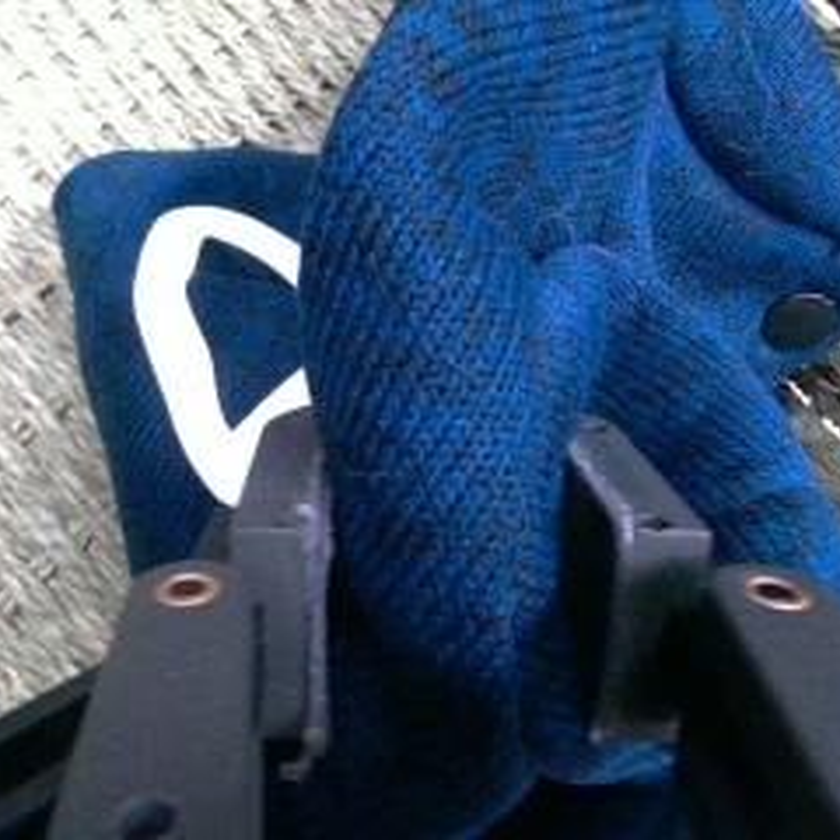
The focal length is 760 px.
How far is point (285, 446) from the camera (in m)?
0.09
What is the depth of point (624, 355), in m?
0.10
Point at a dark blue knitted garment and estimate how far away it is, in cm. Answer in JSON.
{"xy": [593, 180], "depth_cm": 9.8}
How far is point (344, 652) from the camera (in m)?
0.09
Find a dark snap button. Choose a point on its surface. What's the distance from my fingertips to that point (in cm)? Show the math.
Where the fingertips would meet: pixel (432, 470), depth ≈ 11.4 cm
Dark snap button: pixel (803, 320), depth ≈ 13.2 cm
Forward = object depth − fingertip depth = 13.2 − 11.4 = 1.8 cm
Right of the fingertips ≈ 6.6 cm
Down from the fingertips ≈ -2.5 cm
Total distance = √(forward² + right² + down²) = √(1.8² + 6.6² + (-2.5)²) = 7.3 cm
